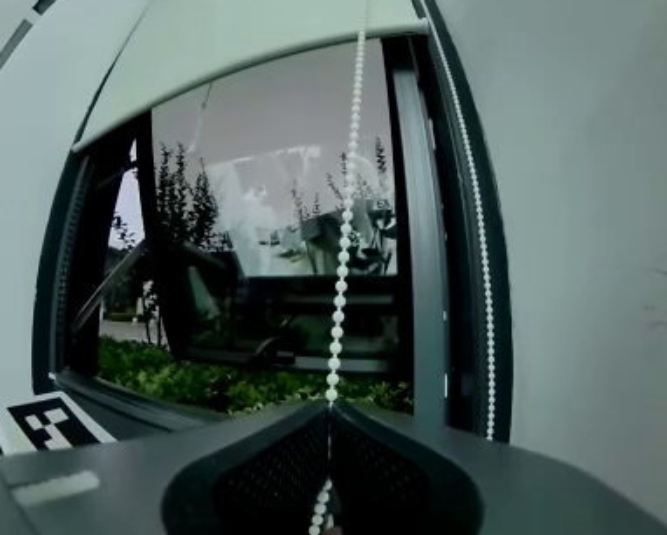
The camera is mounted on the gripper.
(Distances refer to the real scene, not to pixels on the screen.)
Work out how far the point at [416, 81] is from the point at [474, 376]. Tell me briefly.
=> It's about 14.0 inches.
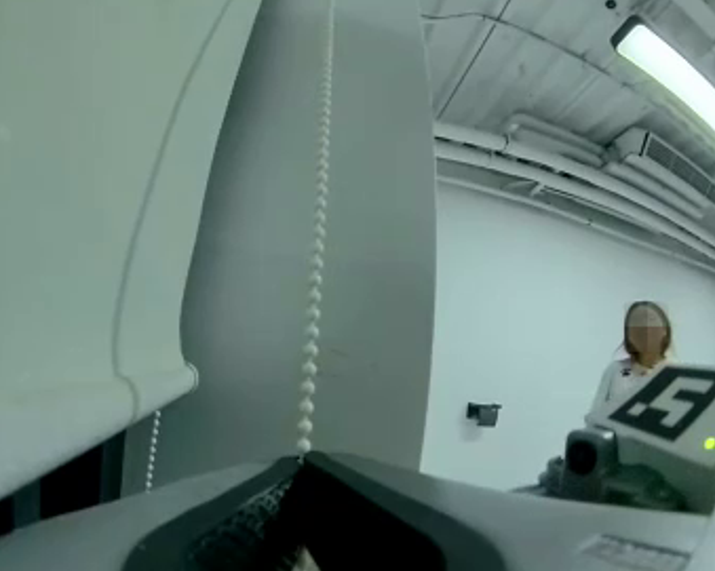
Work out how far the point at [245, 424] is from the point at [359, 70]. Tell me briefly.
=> It's about 13.5 inches.
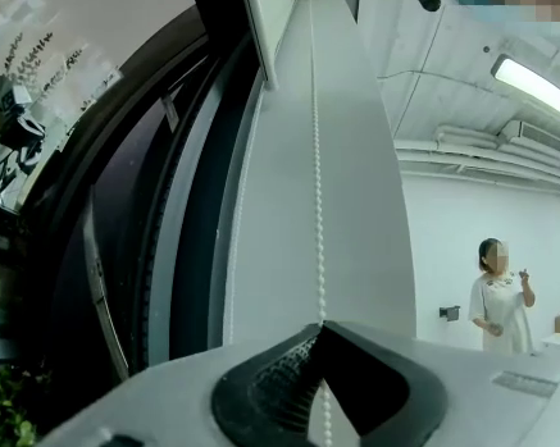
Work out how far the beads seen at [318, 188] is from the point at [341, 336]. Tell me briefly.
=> It's about 7.5 inches.
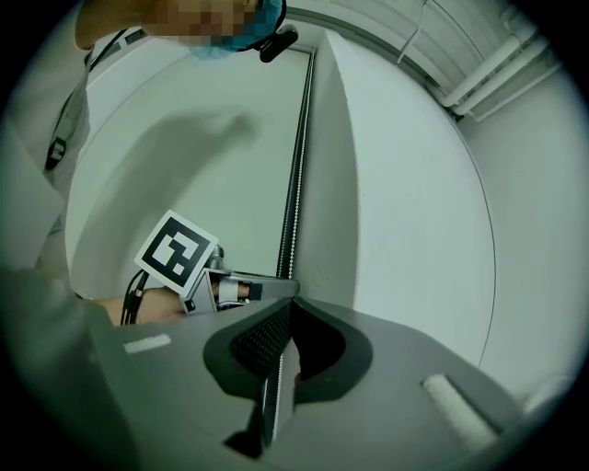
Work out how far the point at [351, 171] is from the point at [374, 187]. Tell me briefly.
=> It's about 1.0 inches.
